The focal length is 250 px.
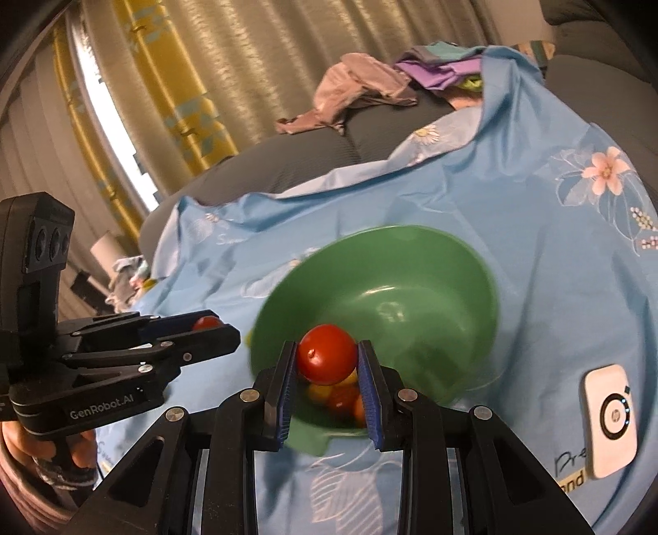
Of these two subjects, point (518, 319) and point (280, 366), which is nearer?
point (280, 366)

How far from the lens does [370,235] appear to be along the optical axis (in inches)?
10.28

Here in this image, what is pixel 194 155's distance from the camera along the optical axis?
0.90 m

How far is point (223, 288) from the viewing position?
1.430 feet

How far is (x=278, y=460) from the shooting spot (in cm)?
18.1

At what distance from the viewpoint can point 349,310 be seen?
0.28 meters

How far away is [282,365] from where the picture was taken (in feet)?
0.32

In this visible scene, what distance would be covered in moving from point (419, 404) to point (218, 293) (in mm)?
394

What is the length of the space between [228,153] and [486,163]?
39.06 inches

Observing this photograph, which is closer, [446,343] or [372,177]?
[446,343]

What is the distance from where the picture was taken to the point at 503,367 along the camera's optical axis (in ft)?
0.55

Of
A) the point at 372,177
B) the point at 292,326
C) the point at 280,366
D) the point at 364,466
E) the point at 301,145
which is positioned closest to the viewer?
the point at 280,366

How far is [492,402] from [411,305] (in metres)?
0.13

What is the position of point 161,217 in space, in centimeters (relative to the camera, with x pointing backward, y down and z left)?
(-66.2, -20.6, 52.8)

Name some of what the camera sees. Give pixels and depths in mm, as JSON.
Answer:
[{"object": "bright red tomato", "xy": [326, 354], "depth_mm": 107}]

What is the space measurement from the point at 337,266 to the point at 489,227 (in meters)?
0.24

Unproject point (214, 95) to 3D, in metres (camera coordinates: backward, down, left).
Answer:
(-0.776, -0.787, 0.475)

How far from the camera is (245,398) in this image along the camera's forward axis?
0.245ft
